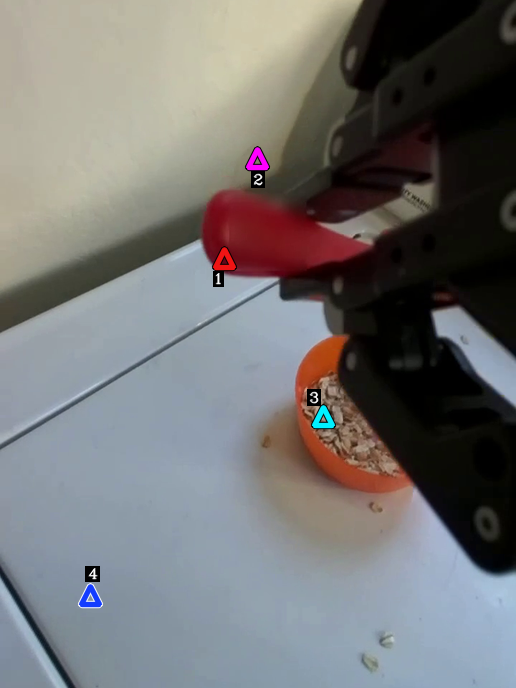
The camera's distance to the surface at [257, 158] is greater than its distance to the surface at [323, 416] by 23.5 cm.
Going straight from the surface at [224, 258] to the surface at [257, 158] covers 50.4 cm.
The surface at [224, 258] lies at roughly 14.4 cm from the camera.
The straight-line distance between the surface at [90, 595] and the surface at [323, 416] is 18.6 cm.
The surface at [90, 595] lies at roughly 29.9 cm from the camera.
